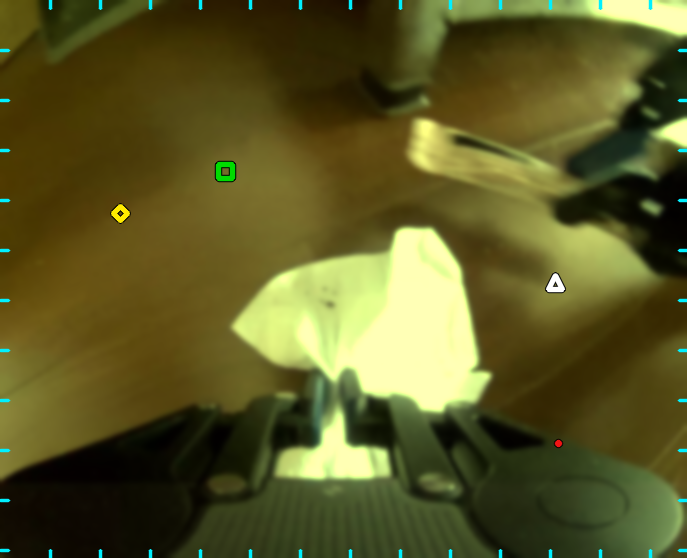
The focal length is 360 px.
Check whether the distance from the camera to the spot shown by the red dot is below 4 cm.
no
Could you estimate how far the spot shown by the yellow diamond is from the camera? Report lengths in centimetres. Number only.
20.9
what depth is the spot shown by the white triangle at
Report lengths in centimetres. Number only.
20.6
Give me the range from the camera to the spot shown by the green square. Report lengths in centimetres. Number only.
21.4
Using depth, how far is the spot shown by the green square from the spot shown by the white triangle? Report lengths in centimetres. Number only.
22.6
